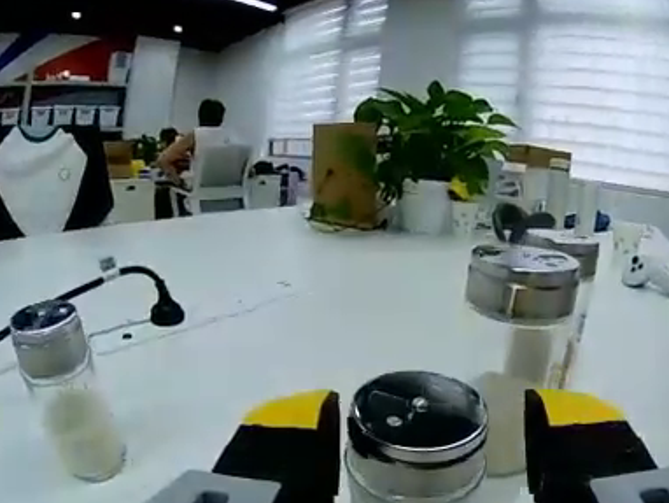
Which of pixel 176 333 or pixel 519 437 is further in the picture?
pixel 176 333

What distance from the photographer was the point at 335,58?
10.686ft

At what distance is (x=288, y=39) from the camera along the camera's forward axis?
3.757 metres

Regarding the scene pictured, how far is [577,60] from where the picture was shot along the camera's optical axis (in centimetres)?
172.8

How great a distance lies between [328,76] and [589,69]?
7.902ft

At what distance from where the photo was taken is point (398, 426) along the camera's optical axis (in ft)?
0.313

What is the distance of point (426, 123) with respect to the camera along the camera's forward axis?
2.487 feet

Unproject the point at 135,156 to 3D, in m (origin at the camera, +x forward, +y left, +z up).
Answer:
(2.625, 1.670, 0.705)

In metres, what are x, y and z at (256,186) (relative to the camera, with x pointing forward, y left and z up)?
(2.977, 0.659, 0.516)

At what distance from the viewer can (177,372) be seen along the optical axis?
0.262 m

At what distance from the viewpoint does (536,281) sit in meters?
0.133

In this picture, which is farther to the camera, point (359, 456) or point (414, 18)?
point (414, 18)

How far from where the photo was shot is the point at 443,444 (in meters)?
0.087

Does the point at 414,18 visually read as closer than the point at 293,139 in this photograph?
Yes

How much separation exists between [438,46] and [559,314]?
2.855 m

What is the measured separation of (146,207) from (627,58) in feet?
11.071

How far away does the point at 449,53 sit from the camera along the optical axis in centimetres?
236.4

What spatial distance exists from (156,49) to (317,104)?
8.877ft

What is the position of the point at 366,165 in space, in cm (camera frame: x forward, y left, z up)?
(79.0, -6.7, 18.7)

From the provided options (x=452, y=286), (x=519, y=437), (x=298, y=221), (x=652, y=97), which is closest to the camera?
(x=519, y=437)

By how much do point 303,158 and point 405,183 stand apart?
3045mm

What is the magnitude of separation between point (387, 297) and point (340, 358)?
158 mm

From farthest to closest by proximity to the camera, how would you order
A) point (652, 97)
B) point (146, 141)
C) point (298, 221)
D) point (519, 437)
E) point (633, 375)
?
point (146, 141) > point (652, 97) > point (298, 221) > point (633, 375) > point (519, 437)
